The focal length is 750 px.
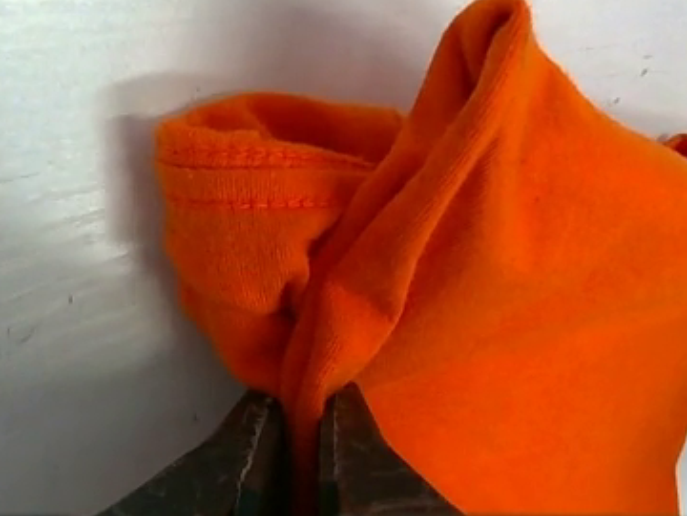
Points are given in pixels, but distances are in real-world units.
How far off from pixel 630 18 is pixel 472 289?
4.54 inches

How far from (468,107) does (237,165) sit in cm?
3.6

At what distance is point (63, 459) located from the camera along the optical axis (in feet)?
0.408

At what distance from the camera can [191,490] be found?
8.7cm

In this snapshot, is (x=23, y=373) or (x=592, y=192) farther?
(x=592, y=192)

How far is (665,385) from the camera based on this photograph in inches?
8.69

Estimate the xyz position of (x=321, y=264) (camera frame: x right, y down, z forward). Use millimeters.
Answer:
(-4, 1, 123)

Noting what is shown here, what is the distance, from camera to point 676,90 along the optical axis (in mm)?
243

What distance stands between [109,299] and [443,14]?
0.090 metres

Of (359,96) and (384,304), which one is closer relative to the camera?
(384,304)

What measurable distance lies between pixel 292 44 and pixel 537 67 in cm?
4.2

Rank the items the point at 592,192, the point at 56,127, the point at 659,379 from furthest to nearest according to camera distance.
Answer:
1. the point at 659,379
2. the point at 592,192
3. the point at 56,127

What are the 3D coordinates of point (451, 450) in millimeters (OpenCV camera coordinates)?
(25, 44, 171)

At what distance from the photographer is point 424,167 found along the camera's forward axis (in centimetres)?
11.6

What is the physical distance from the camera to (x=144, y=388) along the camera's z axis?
5.20 inches

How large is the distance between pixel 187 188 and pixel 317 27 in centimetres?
4.3

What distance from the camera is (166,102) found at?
0.396 feet

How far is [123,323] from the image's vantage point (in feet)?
0.413

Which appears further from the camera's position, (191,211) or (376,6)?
(376,6)

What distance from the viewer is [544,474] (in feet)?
0.660

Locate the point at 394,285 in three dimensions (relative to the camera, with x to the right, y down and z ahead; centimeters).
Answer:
(0.8, 0.4, 11.6)

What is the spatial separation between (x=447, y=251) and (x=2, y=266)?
7.3 centimetres

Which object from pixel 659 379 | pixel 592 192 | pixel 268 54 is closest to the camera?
pixel 268 54
